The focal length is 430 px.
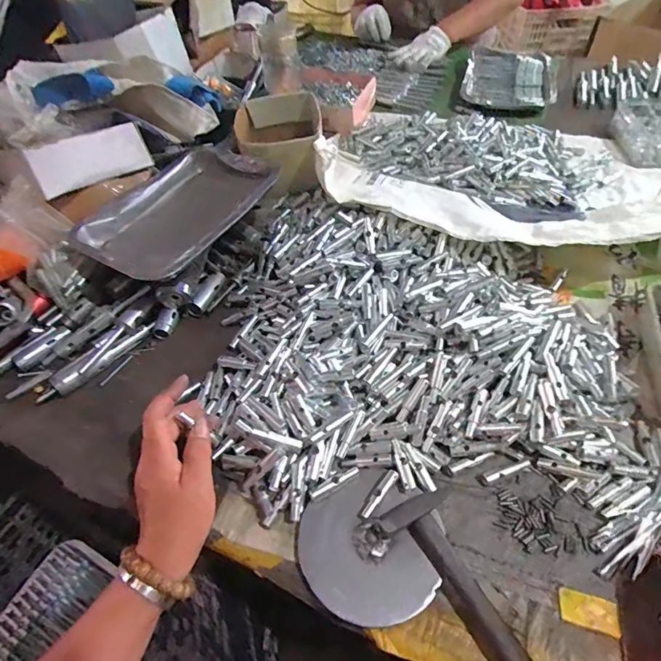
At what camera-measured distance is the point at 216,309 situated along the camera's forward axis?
58.0 cm

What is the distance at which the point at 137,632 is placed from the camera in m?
0.33

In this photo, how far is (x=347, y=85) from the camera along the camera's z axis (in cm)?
89.5

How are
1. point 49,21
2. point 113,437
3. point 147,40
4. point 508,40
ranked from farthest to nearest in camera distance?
1. point 508,40
2. point 49,21
3. point 147,40
4. point 113,437

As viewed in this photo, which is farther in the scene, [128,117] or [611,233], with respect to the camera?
[128,117]

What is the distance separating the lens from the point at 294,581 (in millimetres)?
377

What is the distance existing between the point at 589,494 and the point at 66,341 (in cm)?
60.1

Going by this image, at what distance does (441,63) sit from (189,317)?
85.2cm

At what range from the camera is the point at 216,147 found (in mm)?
752

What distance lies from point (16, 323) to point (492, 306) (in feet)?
1.78

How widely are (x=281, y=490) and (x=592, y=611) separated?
0.906 ft

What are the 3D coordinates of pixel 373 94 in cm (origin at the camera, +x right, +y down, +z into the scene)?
(8.7, -47.6, 87.2)

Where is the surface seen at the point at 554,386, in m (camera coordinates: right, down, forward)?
(0.222, 0.056, 0.428)

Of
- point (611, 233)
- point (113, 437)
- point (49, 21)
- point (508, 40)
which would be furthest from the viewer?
point (508, 40)

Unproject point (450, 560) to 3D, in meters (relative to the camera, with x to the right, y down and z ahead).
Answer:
(0.100, 0.191, 0.359)

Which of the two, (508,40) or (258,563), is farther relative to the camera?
(508,40)

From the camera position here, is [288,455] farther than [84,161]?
No

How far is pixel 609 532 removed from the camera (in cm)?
38.6

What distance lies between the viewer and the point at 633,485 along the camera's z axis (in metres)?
0.41

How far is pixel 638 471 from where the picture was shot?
0.41 metres

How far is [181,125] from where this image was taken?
642 mm

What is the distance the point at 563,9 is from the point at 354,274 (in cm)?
246.9

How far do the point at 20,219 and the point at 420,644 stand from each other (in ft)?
2.02
